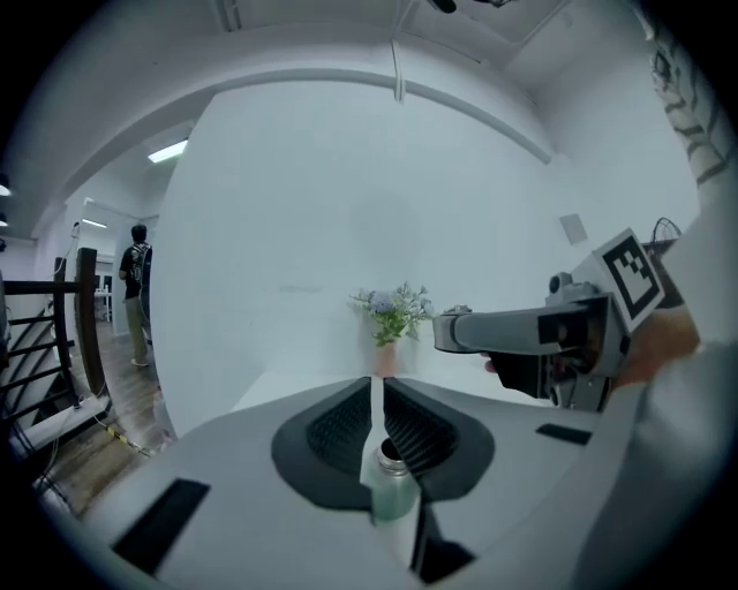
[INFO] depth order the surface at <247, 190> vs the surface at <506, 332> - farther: the surface at <247, 190>
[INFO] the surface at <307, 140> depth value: 21.0 inches
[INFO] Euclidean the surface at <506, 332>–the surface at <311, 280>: 21.3 inches
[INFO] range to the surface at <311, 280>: 21.8 inches
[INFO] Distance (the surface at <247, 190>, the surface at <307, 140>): 12.2 inches
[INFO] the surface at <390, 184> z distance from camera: 23.2 inches
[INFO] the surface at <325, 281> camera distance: 22.1 inches
